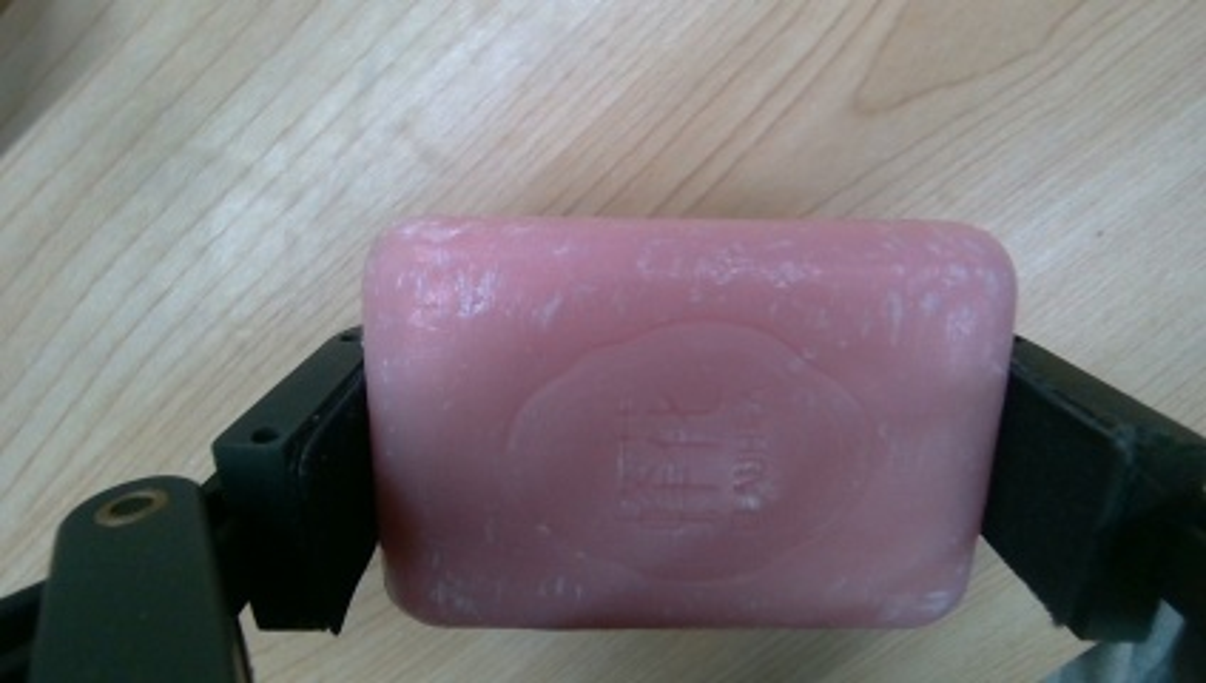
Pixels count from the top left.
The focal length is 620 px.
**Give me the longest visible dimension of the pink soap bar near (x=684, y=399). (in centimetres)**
7.0 cm.

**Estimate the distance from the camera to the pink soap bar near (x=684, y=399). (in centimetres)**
6.5 cm.

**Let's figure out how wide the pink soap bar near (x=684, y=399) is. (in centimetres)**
4.6 cm.

